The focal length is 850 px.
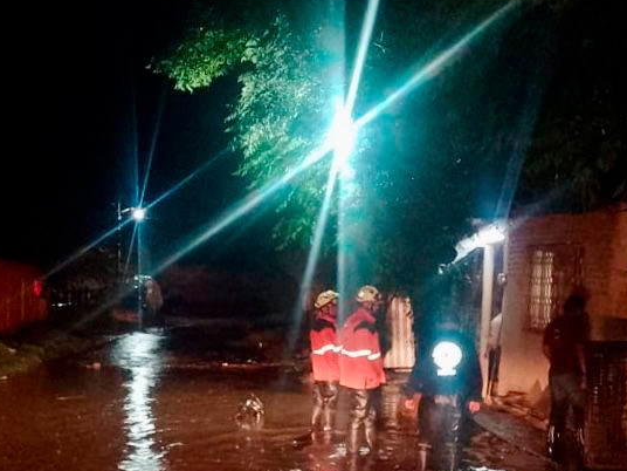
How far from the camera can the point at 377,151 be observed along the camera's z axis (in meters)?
11.6

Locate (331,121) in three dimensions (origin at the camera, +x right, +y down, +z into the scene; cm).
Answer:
(26, -163, 1212)

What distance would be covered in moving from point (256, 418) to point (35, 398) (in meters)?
4.20

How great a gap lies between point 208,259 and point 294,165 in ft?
94.6

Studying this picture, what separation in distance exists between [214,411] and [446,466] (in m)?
5.31

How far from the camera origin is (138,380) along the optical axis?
611 inches

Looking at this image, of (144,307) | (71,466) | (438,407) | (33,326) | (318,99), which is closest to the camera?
(438,407)

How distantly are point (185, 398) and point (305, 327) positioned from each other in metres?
10.5

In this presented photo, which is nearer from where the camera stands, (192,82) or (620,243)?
(620,243)

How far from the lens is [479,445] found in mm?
9758

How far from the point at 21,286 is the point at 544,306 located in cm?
1431

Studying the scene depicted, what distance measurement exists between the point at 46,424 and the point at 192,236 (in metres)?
32.8

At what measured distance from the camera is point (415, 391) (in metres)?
7.46

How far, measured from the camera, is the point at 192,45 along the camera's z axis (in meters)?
13.1

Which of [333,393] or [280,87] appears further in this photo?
[280,87]

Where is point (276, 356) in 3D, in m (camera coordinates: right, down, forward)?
(-0.84, 2.77, 19.47)

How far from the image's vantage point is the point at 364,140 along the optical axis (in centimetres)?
1140

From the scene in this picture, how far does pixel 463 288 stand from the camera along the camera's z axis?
51.0 feet

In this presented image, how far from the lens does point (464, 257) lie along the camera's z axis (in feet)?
48.2

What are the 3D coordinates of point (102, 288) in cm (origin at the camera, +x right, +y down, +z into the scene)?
(-792, 199, 3190)

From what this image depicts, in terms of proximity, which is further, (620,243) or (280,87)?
(280,87)

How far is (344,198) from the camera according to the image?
42.0ft

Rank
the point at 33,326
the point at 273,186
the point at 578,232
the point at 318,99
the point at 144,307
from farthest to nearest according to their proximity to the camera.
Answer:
the point at 144,307, the point at 33,326, the point at 273,186, the point at 318,99, the point at 578,232
